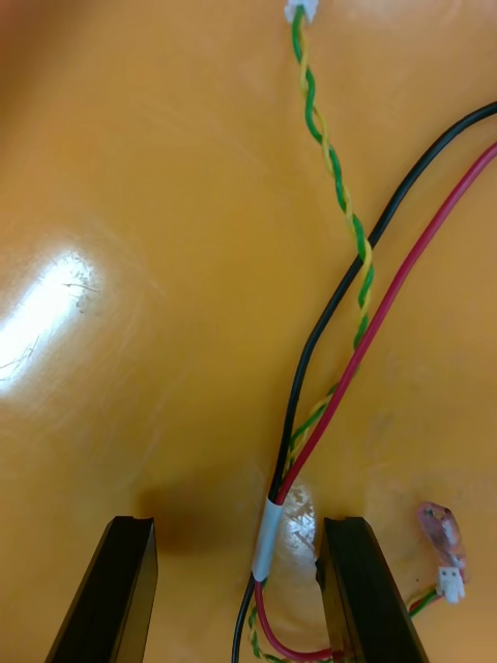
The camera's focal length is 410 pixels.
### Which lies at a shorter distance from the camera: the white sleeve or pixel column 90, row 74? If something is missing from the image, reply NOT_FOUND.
pixel column 90, row 74

